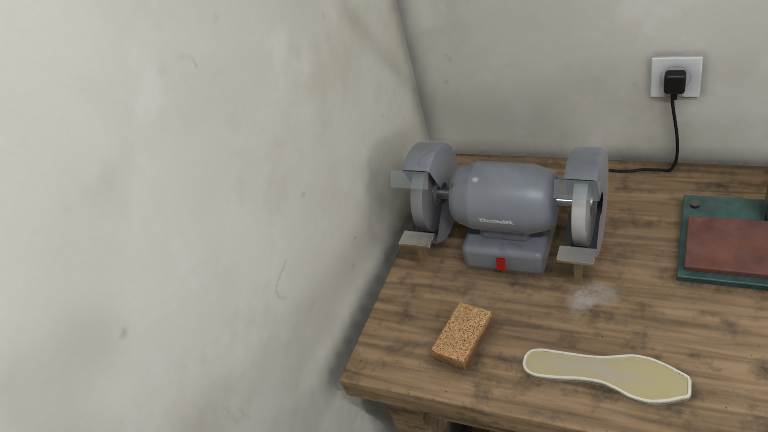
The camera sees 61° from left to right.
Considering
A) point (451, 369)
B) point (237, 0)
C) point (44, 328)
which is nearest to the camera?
point (44, 328)

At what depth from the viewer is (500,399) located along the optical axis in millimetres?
1020

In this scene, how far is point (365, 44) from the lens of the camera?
117.9cm

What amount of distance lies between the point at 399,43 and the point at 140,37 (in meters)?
0.694

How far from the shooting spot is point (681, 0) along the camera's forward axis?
1092 mm

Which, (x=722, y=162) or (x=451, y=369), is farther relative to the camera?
(x=722, y=162)

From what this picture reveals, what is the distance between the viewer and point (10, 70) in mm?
572

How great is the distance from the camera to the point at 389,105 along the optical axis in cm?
129.3

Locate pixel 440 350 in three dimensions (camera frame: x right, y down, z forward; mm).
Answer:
(93, 221, 1079)

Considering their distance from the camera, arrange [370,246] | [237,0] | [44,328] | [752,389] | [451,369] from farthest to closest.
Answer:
[370,246], [451,369], [752,389], [237,0], [44,328]

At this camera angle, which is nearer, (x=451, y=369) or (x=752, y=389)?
(x=752, y=389)

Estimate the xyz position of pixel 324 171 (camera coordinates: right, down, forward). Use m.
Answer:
(-0.098, -0.073, 1.081)

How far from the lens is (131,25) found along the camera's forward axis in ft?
2.263

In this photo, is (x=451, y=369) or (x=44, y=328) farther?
(x=451, y=369)

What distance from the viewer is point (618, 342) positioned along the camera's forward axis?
104.4 centimetres

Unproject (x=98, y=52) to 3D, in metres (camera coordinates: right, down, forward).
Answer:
(-0.285, -0.163, 0.655)

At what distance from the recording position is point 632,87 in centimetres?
123.4

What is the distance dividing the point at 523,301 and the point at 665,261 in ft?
0.836

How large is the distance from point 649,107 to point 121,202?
0.980m

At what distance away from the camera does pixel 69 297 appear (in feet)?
2.120

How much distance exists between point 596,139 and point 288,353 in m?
0.763

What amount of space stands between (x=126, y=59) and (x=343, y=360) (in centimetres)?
69.5

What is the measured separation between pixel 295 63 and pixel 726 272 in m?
0.765
